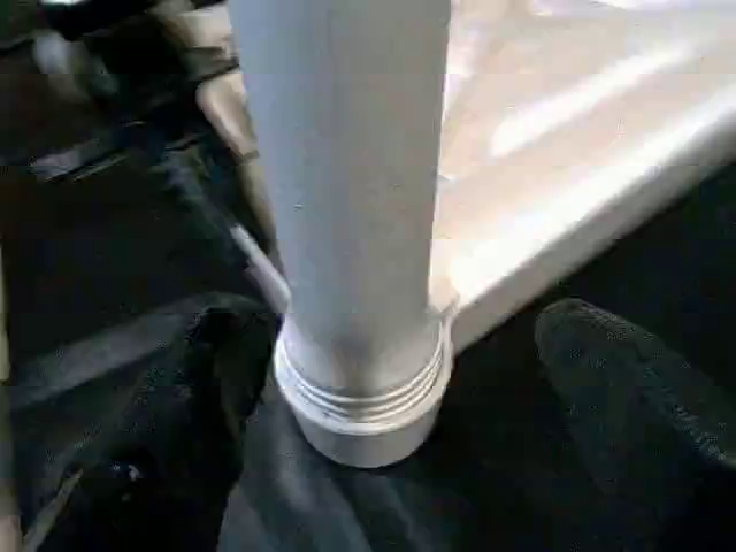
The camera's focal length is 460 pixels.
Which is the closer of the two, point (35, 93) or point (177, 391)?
Going with point (177, 391).
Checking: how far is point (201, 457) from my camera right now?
The depth is 0.069 meters.
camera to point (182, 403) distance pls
About 0.068 meters from the camera.
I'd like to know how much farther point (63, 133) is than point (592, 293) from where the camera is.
That's about 0.095 meters.
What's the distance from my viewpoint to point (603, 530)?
0.138 meters.
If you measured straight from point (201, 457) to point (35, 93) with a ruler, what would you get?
The distance is about 0.392 meters.
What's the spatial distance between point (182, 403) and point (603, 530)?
Approximately 0.136 meters.
